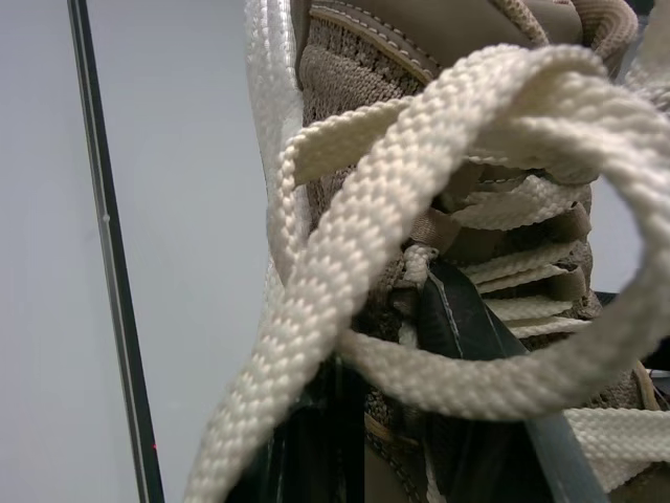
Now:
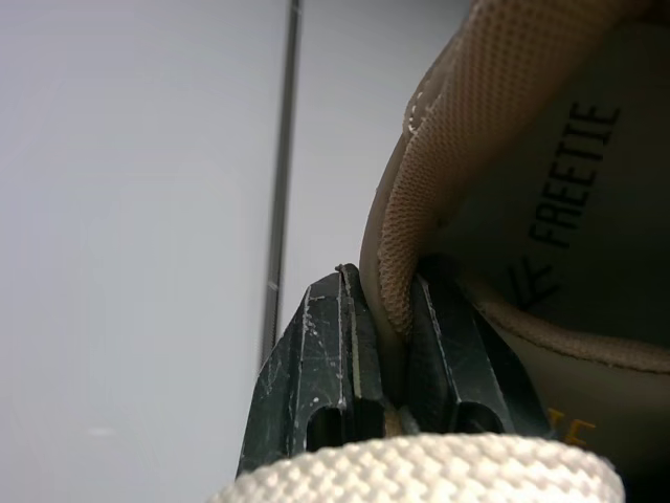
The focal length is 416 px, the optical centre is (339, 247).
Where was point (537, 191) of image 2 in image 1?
moved
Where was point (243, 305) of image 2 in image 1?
[67, 240]
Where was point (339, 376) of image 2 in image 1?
moved
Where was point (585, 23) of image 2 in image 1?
on the gripper
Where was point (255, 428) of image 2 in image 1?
on the gripper
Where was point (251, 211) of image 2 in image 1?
[53, 136]
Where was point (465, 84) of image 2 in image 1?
moved
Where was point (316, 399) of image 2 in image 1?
moved
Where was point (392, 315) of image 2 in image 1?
moved
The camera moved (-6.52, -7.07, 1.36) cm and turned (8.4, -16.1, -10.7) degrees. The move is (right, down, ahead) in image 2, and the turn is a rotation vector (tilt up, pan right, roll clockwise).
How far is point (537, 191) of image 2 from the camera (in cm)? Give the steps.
In image 1: it moved, so can't triangulate
Depth ≈ 8.8 cm
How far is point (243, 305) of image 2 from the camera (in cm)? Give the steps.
In image 1: (67, 240)
Lens distortion: small
With the camera's turn undone = (67, 240) rotated by (-8.4, 16.1, 10.7) degrees = (210, 264)
Shift in y = 264 - 305 = -41 px
Pixels from centre = 264 - 247 = 17 px
Depth = (focal length · move down - pixels from centre · move ahead) / shift = (416 · (-7.07) - 17 · 1.36) / (-41) = (-2941.12 - 23.12) / (-41) = -2964.24 / (-41) = 72.3 cm
